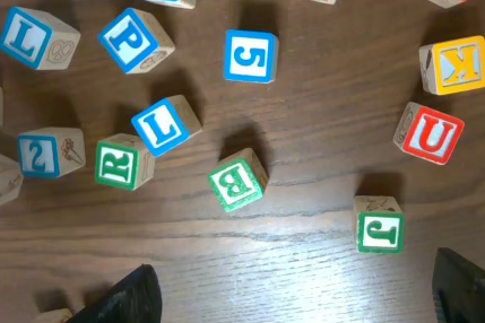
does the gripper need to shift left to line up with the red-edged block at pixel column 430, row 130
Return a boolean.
False

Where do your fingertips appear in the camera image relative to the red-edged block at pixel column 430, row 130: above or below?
Below

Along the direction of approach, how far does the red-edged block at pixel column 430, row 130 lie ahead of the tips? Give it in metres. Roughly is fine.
0.14

